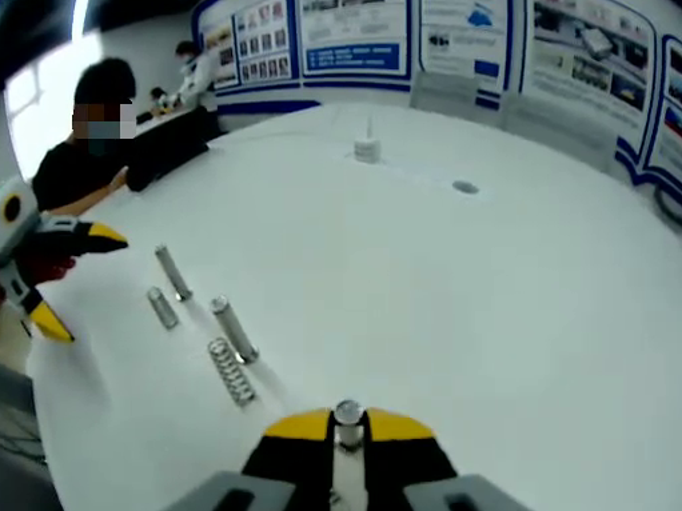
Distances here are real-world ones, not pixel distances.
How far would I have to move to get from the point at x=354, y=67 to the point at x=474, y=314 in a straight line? 255.5 cm
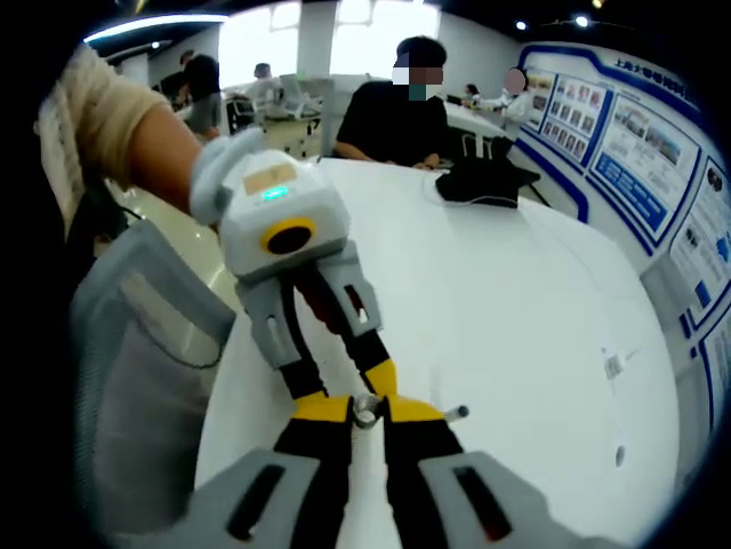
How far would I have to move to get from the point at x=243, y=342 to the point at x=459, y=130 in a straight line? 221.8 cm
